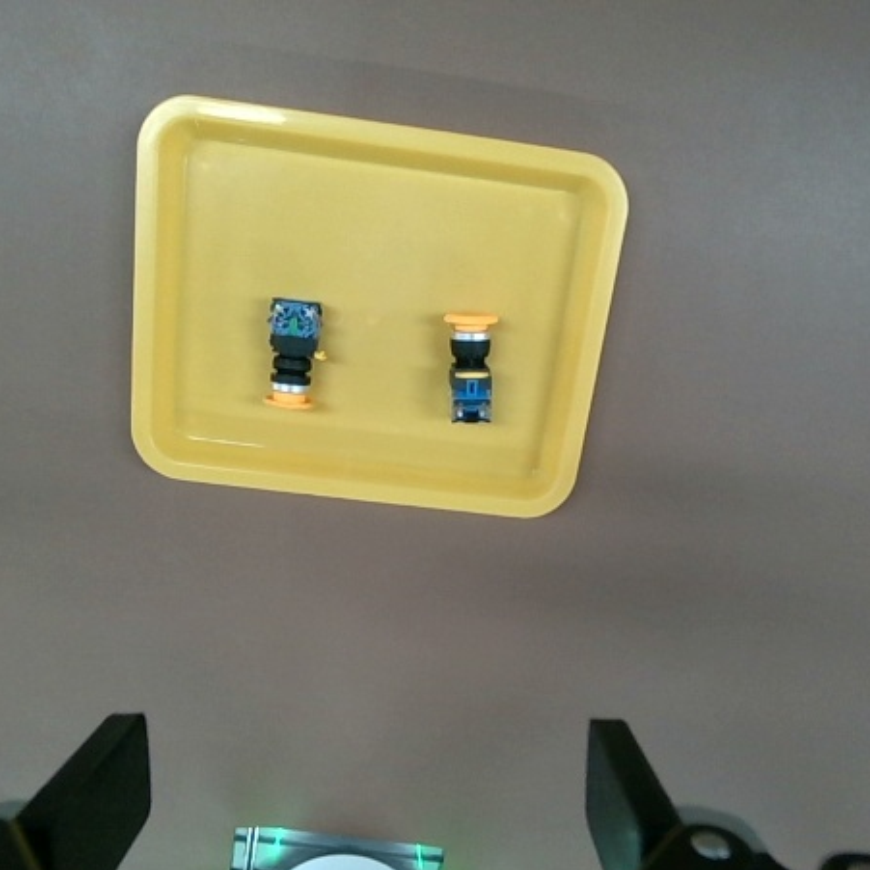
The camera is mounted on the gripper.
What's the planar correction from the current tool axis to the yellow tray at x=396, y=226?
Left 6 mm, then up 188 mm.
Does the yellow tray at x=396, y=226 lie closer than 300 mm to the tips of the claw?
No.
